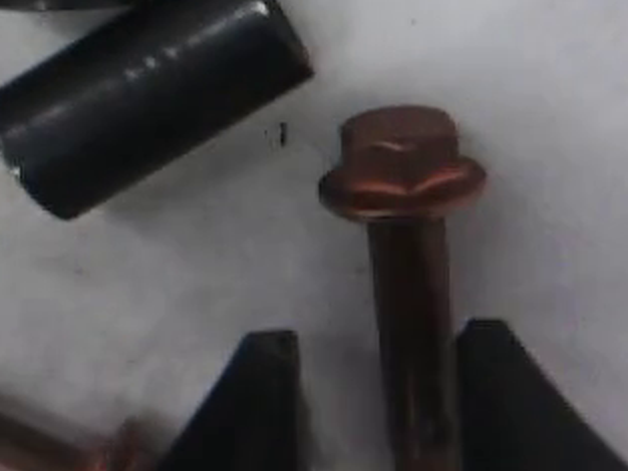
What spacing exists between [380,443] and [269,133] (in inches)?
1.84

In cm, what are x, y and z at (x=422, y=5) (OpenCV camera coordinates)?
(1.4, -2.9, 12.3)

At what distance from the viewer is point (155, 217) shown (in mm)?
129

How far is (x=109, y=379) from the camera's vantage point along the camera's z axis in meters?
0.14

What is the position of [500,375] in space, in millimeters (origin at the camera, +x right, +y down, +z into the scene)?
(19, 14, 100)

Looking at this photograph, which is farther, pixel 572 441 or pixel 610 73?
pixel 610 73

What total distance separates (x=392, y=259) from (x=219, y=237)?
25 mm

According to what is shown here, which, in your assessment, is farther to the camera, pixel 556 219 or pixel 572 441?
pixel 556 219

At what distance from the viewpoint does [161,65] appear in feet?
0.34

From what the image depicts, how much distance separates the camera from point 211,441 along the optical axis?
93mm

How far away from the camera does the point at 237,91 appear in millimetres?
107

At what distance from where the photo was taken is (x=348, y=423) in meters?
0.14

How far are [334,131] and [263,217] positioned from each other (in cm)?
1.5

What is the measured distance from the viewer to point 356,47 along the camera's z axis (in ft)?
0.41

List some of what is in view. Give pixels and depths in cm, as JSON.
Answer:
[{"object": "bolt", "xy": [406, 183], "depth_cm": 10.9}, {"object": "sleeve", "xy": [141, 109], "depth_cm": 10.6}]

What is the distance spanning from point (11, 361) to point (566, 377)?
75 millimetres

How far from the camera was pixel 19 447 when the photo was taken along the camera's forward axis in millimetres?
127
